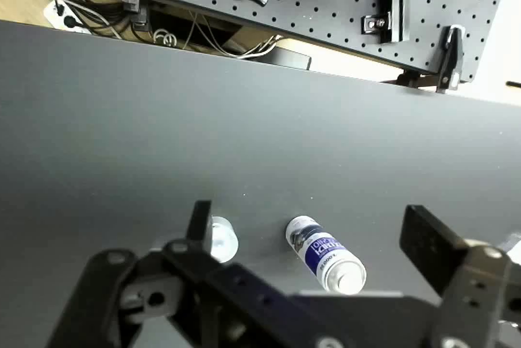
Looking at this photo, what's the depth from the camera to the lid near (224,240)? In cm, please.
54.0
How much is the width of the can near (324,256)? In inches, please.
2.3
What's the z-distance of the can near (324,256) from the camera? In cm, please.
48.9
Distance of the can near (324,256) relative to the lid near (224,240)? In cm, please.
15.1
